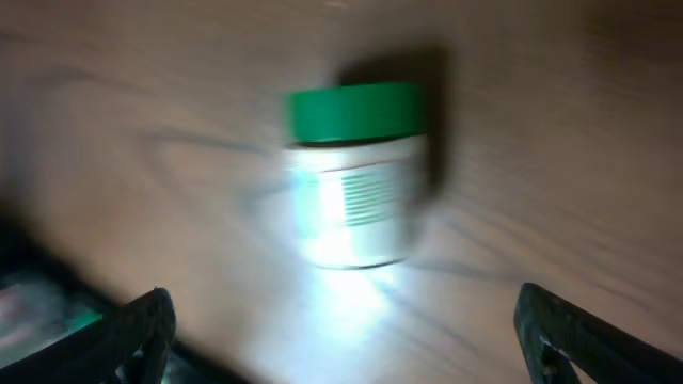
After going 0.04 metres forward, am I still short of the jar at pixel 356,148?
yes
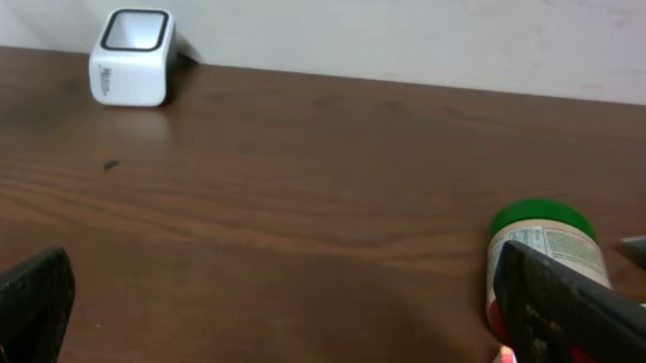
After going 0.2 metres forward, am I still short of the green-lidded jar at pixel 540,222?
no
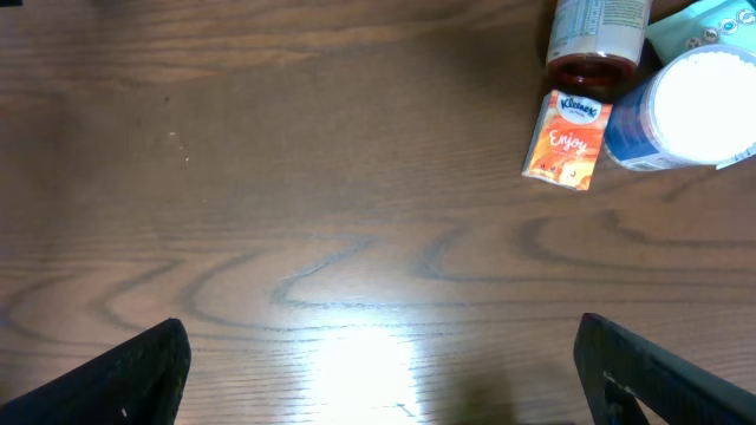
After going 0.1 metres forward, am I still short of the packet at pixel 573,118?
yes
